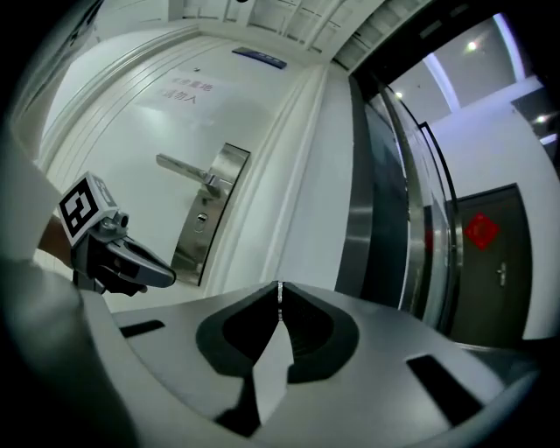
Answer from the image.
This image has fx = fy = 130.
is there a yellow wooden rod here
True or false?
False
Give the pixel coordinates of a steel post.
(x=360, y=200)
